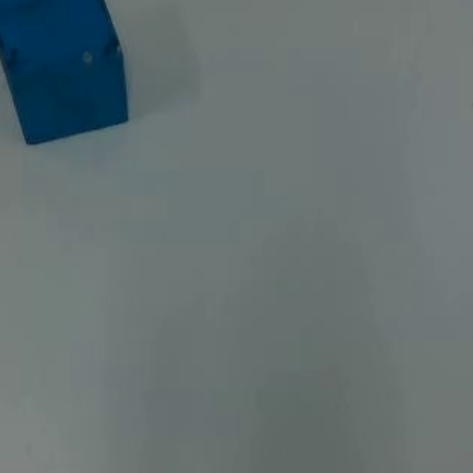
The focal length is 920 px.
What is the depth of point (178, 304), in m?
0.396
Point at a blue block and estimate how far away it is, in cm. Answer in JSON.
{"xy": [58, 44], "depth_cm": 38.6}
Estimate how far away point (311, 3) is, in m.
0.461
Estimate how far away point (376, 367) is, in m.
0.387
